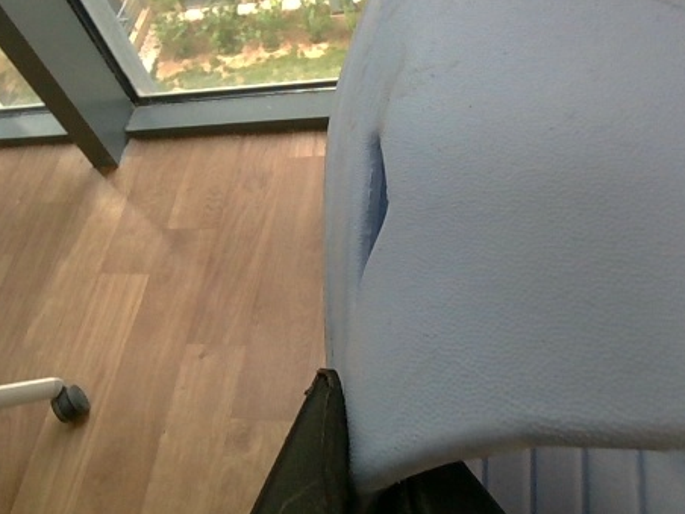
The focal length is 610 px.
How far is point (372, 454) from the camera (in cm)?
7.3
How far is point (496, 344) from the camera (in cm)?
6.8
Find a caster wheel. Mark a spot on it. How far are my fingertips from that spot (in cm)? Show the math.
Where the fingertips would meet: at (348, 389), depth ≈ 10.2 cm
Caster wheel: at (71, 405), depth ≈ 88.3 cm
Forward = object depth - fingertip depth = 88.3 - 10.2 = 78.1 cm
Right of the fingertips ≈ -33.6 cm
Down from the fingertips ≈ 18.8 cm
Total distance = √(forward² + right² + down²) = √(78.1² + (-33.6)² + 18.8²) = 87.1 cm
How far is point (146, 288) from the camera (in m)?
1.024
